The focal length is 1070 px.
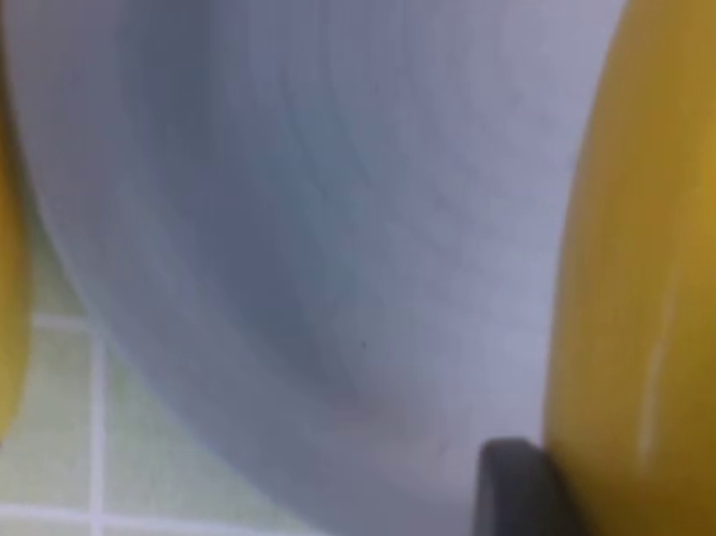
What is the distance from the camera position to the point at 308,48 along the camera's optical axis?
18.6 cm

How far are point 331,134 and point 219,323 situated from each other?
39 mm

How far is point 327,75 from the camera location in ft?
0.61

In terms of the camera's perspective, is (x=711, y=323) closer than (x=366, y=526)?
Yes

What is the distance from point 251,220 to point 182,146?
18 millimetres

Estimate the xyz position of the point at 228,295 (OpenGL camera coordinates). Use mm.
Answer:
(-23, -5, -193)

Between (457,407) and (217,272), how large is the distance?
0.05 m

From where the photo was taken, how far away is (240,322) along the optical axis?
0.634 ft

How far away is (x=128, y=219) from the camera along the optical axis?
0.19 metres

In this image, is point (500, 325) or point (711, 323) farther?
point (500, 325)

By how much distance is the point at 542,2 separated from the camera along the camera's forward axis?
184 mm

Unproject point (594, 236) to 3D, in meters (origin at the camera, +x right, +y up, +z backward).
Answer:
(0.023, 0.003, -0.105)

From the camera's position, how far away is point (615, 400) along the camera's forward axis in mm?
103

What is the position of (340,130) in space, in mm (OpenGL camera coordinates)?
(-3, 24, -189)

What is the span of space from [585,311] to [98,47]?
0.11m

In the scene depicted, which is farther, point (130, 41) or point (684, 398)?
point (130, 41)

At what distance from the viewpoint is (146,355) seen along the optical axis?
0.20 metres

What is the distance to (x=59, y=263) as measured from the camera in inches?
7.72

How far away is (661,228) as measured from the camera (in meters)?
0.10
